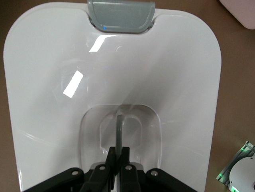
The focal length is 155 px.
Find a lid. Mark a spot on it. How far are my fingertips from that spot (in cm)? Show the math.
Where the fingertips would meet: at (118, 156), depth ≈ 16.4 cm
Lid: at (111, 80), depth ≈ 16.9 cm
Forward = object depth - fingertip depth = 16.9 - 16.4 = 0.5 cm
Right of the fingertips ≈ -0.8 cm
Down from the fingertips ≈ -8.1 cm
Total distance = √(forward² + right² + down²) = √(0.5² + (-0.8)² + (-8.1)²) = 8.2 cm
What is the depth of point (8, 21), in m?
0.37
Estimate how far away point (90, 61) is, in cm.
16.0
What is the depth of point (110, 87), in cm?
17.1
